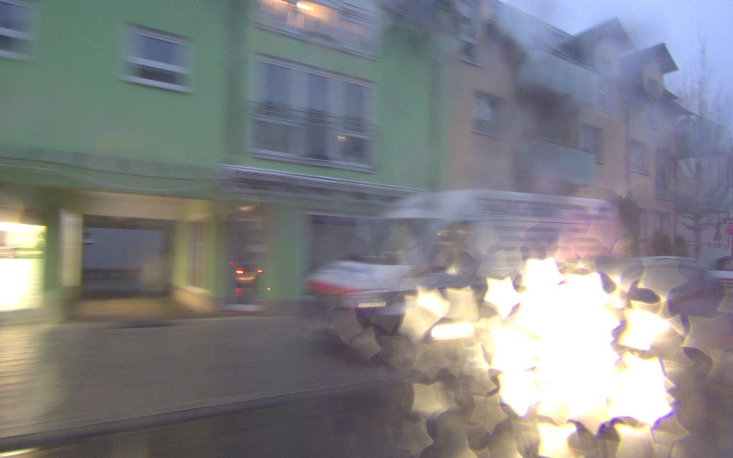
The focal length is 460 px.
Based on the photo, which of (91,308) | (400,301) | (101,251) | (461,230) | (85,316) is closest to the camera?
(400,301)

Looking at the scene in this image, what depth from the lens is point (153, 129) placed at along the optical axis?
891 cm

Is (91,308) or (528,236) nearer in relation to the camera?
(528,236)

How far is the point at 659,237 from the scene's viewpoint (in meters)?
19.2

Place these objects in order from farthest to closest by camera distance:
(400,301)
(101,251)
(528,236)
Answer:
1. (101,251)
2. (528,236)
3. (400,301)

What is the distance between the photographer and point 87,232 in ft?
82.7

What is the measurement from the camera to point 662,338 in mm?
4391

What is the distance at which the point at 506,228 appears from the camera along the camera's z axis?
753 centimetres

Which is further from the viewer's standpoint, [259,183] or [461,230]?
[259,183]

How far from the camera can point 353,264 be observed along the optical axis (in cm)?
681

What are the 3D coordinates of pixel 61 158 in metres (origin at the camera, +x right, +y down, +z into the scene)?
(-5.46, -1.21, 8.13)

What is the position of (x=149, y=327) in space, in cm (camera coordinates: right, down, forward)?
(-390, 169, 804)

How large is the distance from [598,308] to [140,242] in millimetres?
27653

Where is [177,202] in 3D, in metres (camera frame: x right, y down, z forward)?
(-5.99, -0.80, 14.38)

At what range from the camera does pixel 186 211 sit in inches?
509

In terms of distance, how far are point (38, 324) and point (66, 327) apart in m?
0.67

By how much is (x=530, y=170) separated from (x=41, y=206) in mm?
13159

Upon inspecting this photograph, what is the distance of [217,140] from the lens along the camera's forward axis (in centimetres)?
955

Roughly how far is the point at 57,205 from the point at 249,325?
180 inches

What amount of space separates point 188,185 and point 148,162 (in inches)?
32.8

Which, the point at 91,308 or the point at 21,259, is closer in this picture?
the point at 21,259

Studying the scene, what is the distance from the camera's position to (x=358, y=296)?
251 inches

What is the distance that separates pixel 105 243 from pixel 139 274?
8.27ft
